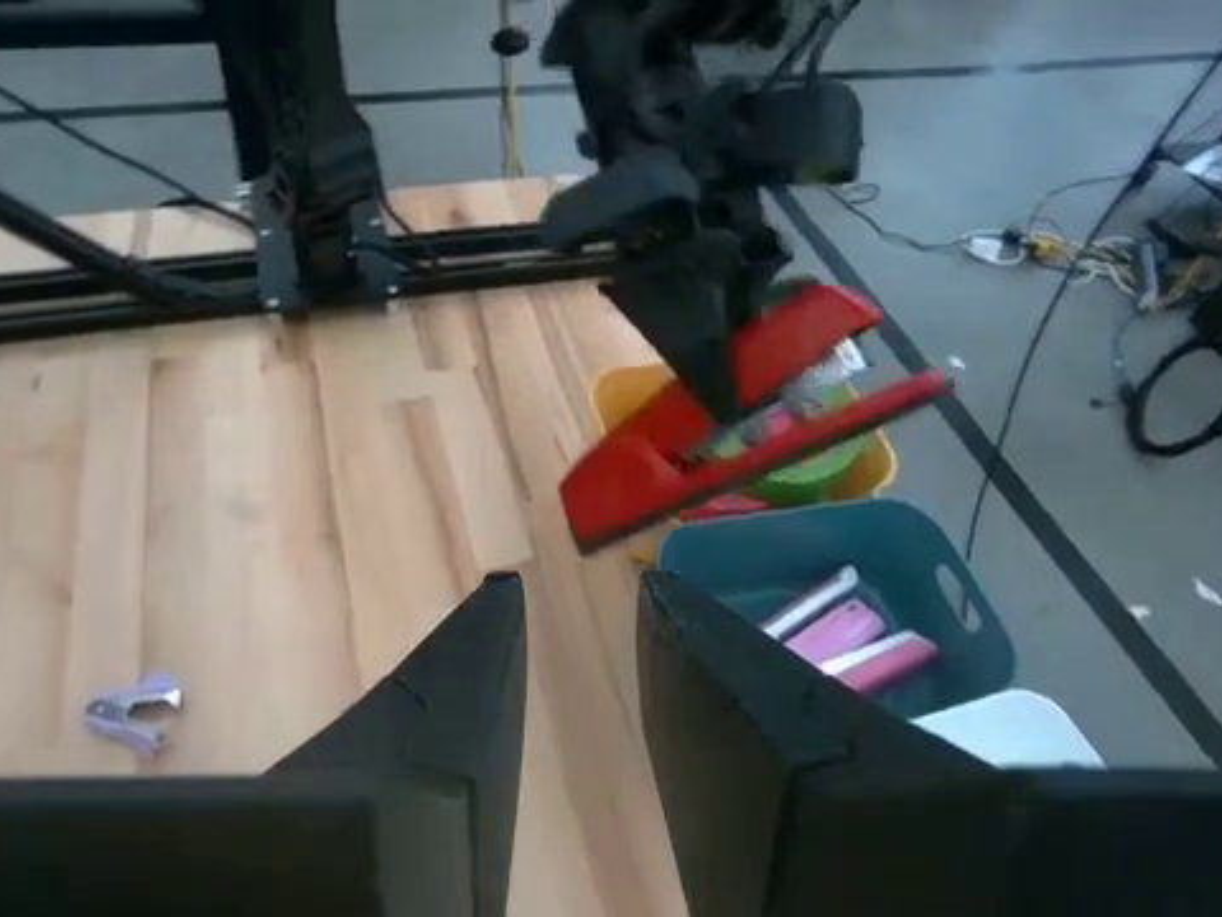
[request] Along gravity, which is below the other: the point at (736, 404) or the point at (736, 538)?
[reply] point at (736, 538)
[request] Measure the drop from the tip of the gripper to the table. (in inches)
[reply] 16.4
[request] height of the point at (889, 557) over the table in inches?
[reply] 1.7
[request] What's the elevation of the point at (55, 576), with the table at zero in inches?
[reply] 0.0
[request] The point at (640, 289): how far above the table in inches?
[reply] 11.3
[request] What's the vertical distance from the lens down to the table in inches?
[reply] 20.2
